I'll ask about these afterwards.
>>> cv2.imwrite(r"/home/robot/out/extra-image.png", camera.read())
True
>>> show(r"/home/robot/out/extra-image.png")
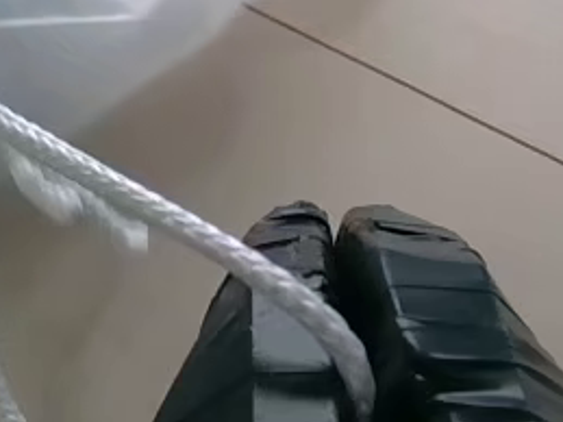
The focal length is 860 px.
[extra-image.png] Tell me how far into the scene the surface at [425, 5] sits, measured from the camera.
around 9.5 in
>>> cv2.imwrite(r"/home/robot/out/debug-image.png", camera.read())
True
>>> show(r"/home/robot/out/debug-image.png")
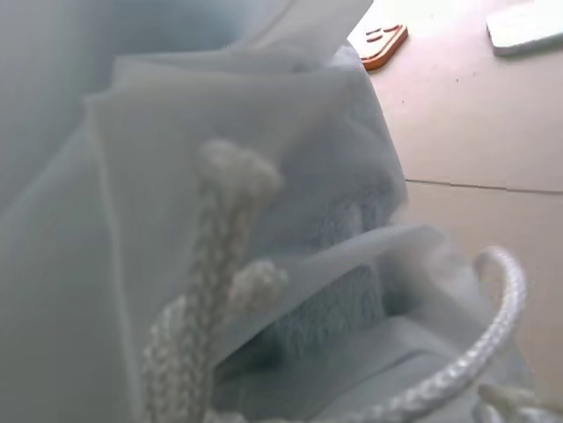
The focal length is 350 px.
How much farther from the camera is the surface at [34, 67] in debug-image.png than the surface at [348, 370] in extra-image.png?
2.6 in
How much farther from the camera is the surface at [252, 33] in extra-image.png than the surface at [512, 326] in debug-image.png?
3.2 in
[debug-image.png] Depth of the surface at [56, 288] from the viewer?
around 4.7 in
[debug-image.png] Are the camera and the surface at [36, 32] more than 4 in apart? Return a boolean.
true
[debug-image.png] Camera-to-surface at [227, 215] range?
around 2.6 in
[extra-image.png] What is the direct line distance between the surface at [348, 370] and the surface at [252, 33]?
around 6.3 in
